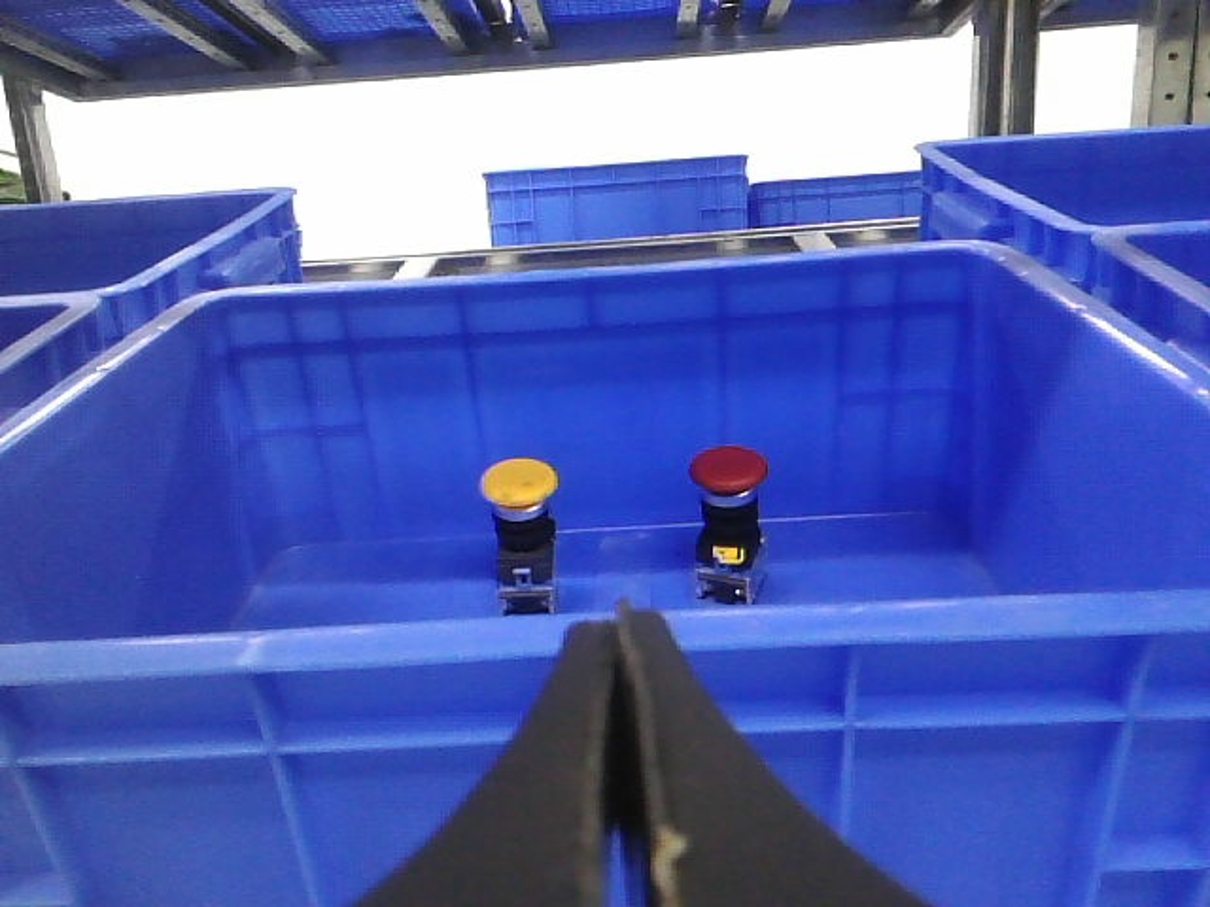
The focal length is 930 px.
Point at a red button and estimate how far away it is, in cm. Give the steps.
Location: (728, 469)
Edge pixels: (691, 471), (768, 471)
Size in pixels = 768 - 691 = 77 px
Real size: about 3.8 cm
Distance from the camera = focal length * real size / size in pixels = 930 * 3.8 / 77 = 45.9 cm
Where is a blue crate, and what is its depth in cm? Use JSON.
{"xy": [286, 652], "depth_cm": 21.5}
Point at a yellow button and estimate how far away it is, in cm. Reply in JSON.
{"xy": [520, 484], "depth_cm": 46.5}
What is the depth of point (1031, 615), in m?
0.21
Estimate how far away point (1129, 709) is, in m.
0.22
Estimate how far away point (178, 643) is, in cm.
22.0
